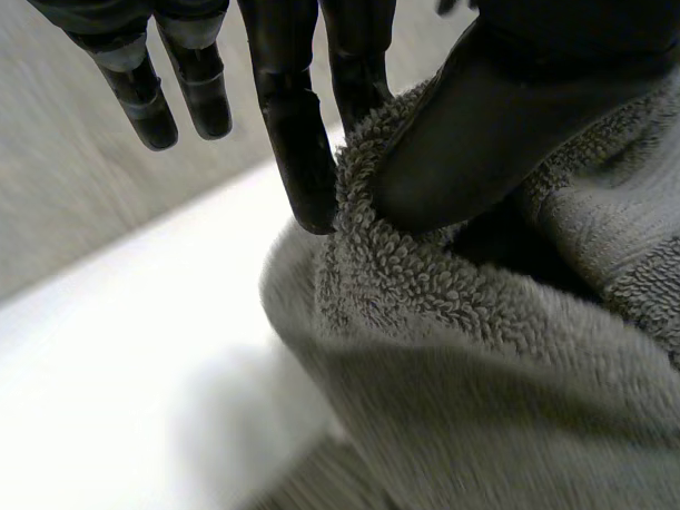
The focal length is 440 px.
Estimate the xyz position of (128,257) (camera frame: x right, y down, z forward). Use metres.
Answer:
(-0.267, 0.004, 0.551)

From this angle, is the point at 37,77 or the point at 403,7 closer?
the point at 37,77

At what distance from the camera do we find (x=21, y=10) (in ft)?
1.687

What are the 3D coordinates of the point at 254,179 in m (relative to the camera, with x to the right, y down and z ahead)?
(-0.133, -0.117, 0.681)

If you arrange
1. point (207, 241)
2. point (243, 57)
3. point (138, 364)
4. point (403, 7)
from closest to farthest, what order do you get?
point (138, 364)
point (207, 241)
point (243, 57)
point (403, 7)

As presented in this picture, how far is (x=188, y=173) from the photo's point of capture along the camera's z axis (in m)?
0.668

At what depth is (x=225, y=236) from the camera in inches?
20.42

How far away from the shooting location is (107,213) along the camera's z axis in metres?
0.609

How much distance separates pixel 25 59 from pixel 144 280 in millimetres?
310

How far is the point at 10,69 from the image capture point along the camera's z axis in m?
0.517

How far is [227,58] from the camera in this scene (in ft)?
2.210

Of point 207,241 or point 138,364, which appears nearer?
point 138,364

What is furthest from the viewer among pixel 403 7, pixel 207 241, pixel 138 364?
pixel 403 7

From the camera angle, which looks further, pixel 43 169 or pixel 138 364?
pixel 43 169

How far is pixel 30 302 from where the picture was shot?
51.7 centimetres

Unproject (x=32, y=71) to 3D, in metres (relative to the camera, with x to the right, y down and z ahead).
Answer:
(-0.372, -0.222, 0.530)

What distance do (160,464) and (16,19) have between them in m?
0.540

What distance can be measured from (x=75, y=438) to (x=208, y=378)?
0.319 feet

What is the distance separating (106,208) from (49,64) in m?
0.187

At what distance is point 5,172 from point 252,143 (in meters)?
0.336

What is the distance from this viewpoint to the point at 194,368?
340 millimetres

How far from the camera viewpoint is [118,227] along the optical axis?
0.621 meters

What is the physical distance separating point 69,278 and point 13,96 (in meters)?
0.227
